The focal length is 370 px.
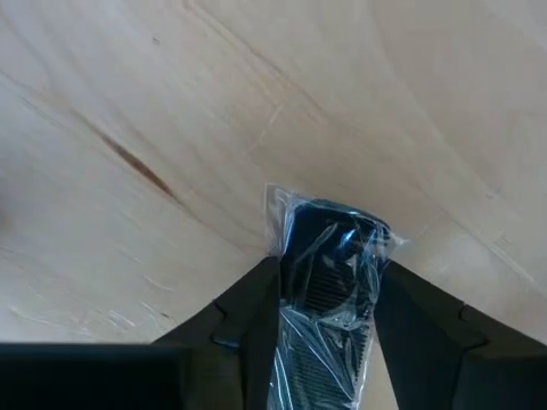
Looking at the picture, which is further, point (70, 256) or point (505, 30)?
point (70, 256)

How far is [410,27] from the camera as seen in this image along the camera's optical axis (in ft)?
0.241

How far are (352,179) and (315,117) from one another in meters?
0.017

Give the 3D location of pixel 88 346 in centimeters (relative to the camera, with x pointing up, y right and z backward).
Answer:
(-1.4, -1.8, -3.7)

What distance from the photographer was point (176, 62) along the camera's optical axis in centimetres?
7.8

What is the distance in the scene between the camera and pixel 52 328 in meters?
0.108

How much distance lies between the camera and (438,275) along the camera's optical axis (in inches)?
3.78

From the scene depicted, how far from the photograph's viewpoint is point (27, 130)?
8.5 cm

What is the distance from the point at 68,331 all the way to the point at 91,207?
4.2 centimetres

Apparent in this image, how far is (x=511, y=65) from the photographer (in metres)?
0.075

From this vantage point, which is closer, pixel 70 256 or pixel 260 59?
pixel 260 59

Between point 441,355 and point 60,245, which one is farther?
point 60,245

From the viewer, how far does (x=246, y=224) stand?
92 millimetres

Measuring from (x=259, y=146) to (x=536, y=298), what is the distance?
0.087 meters

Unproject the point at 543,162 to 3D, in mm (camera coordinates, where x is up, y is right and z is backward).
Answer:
(10, 63, -83)

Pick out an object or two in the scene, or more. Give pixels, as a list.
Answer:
- clear-wrapped dark stick (324,298)

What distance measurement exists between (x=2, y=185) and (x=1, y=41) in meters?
0.033

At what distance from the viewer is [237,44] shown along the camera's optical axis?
7.6 centimetres
